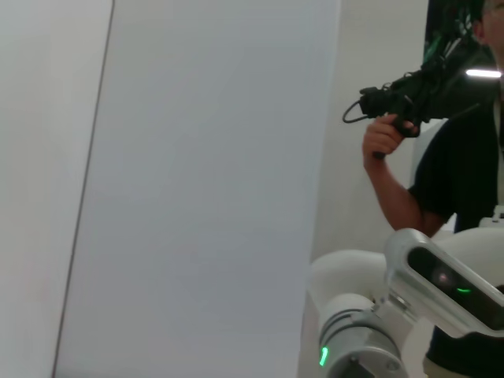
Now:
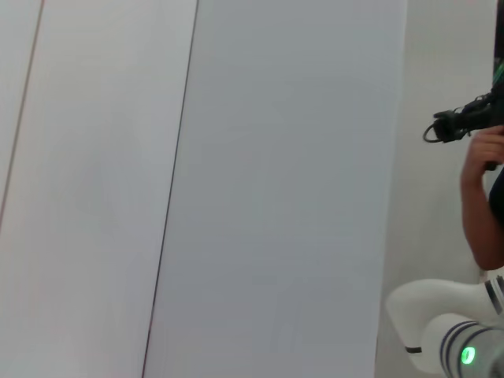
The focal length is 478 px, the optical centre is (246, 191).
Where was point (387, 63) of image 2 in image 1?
[321, 32]
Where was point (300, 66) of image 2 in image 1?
[231, 31]
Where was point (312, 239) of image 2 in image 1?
[241, 214]
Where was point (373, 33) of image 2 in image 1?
out of view
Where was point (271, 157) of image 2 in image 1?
[199, 127]
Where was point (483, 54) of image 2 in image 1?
[412, 34]
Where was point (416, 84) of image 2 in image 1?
[349, 61]
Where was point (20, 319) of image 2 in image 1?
out of view
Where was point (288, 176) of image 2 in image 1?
[217, 148]
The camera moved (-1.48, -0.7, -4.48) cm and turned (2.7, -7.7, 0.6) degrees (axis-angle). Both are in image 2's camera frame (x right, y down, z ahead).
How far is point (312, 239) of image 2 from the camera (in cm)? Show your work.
Match in image 1: (241, 214)
Lens distortion: small
Corrected for the turn = (241, 214) rotated by (-2.7, 7.7, -0.6) degrees = (306, 237)
Parallax in x = 306 - 312 = -6 px, too small to triangulate
Estimated depth ≈ 83.3 cm
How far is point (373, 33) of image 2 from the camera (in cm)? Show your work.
Match in image 1: out of view, so can't triangulate
Estimated depth ≈ 87.7 cm
